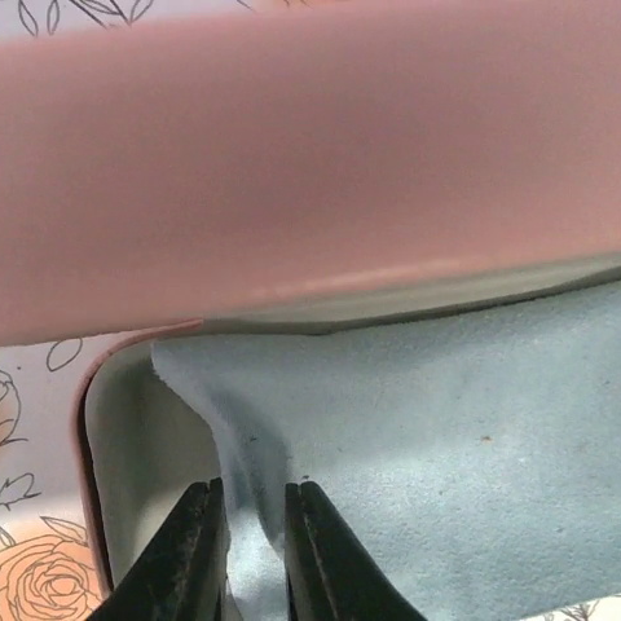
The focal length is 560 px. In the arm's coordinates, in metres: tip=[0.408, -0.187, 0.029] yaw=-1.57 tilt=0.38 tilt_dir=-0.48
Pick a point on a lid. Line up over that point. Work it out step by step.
Lid: pixel (159, 174)
Spot straight below the gripper: (250, 499)
Error right in the picture: about -0.014 m
Error up in the picture: about 0.058 m
Picture right, in the arm's axes = (cos(yaw), sin(yaw)) = (cos(-1.57), sin(-1.57)) = (0.001, -1.000)
Picture up, in the arm's axes = (-sin(yaw), cos(yaw)) = (1.000, 0.001)
Move = error right * picture right + error up * picture up = -0.014 * (0.001, -1.000) + 0.058 * (1.000, 0.001) = (0.058, 0.014) m
New position = tip + move = (0.408, -0.187) + (0.058, 0.014) = (0.466, -0.173) m
Length of the move = sqrt(0.058^2 + 0.014^2) = 0.060 m
Lined up to begin with (within 0.02 m)? 0.060 >= 0.02, so no
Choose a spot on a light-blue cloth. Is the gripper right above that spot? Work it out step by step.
Light-blue cloth: pixel (541, 443)
Spot straight below the gripper: (250, 499)
Error right in the picture: about 0.055 m
Error up in the picture: about 0.007 m
Picture right, in the arm's axes = (cos(yaw), sin(yaw)) = (cos(-1.57), sin(-1.57)) = (0.001, -1.000)
Picture up, in the arm's axes = (-sin(yaw), cos(yaw)) = (1.000, 0.001)
Move = error right * picture right + error up * picture up = 0.055 * (0.001, -1.000) + 0.007 * (1.000, 0.001) = (0.007, -0.055) m
New position = tip + move = (0.408, -0.187) + (0.007, -0.055) = (0.415, -0.242) m
Length of the move = sqrt(0.007^2 + (-0.055)^2) = 0.055 m
Lined up (within 0.02 m)? 0.055 >= 0.02, so no
